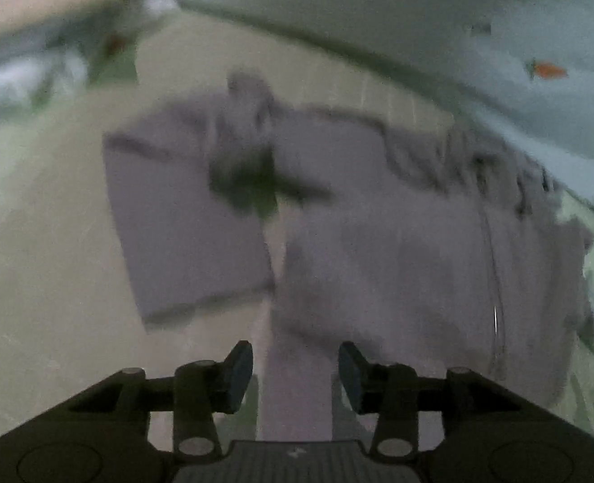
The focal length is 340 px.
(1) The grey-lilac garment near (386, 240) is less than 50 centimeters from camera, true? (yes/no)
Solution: Yes
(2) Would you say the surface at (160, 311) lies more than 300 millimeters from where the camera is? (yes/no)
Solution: No
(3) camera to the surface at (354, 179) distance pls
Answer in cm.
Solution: Estimated at 28.8 centimeters.
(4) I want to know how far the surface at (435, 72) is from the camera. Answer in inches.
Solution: 16.1 inches or so.
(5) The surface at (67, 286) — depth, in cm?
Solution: About 17.5 centimeters from the camera.
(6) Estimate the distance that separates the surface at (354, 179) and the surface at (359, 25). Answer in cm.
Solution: It's about 27.4 centimeters.
